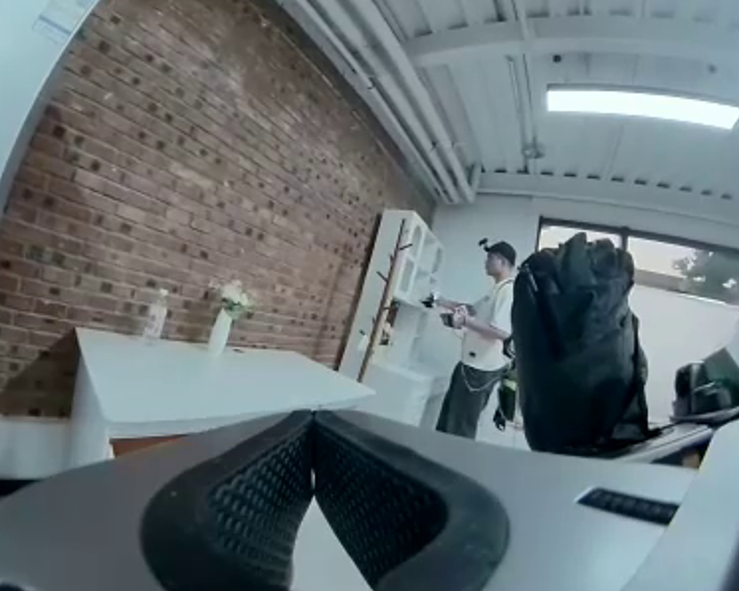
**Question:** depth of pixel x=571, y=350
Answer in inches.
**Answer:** Somewhere near 6.7 in.

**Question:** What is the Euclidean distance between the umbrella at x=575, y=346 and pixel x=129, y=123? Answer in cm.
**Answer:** About 126.1 cm apart.

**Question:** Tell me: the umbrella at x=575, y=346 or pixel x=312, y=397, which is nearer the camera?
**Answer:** The umbrella at x=575, y=346 is nearer the lens.

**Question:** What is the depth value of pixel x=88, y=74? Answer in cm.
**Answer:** It's about 54.1 cm away.

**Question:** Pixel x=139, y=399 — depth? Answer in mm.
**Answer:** Close to 572 mm.

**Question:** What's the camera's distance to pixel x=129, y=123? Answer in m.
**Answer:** Maybe 0.726 m.

